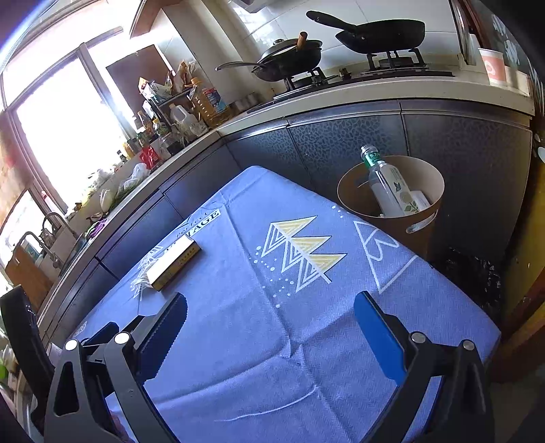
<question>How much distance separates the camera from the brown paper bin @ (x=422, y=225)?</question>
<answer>27.5 cm, roughly.</answer>
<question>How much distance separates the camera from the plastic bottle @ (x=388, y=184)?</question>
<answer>32.2 cm, roughly.</answer>
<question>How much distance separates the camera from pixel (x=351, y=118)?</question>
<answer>45.9 cm, roughly.</answer>
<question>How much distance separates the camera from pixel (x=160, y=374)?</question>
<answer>21.8 cm, roughly.</answer>
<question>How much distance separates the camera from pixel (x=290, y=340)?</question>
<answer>19.3 cm, roughly.</answer>
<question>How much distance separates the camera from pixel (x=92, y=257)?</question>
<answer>57.6 cm, roughly.</answer>
